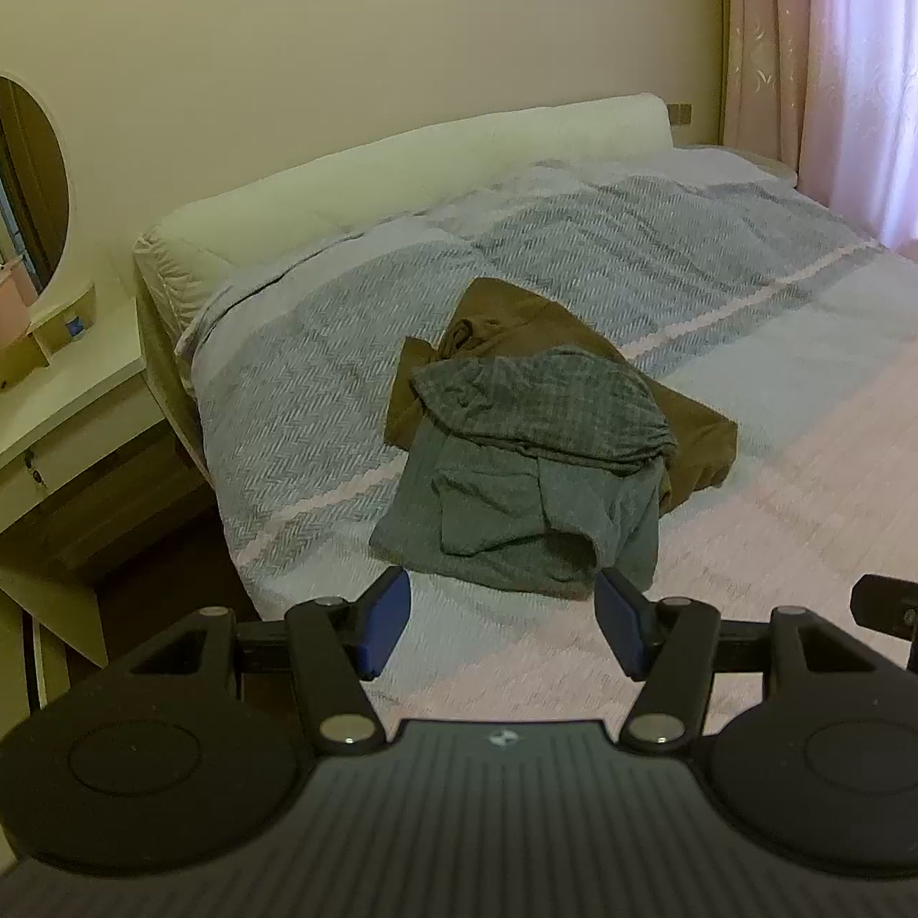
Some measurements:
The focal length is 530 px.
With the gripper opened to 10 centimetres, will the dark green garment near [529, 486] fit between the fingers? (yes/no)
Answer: no
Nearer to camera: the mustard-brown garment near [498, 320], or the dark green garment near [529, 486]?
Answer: the dark green garment
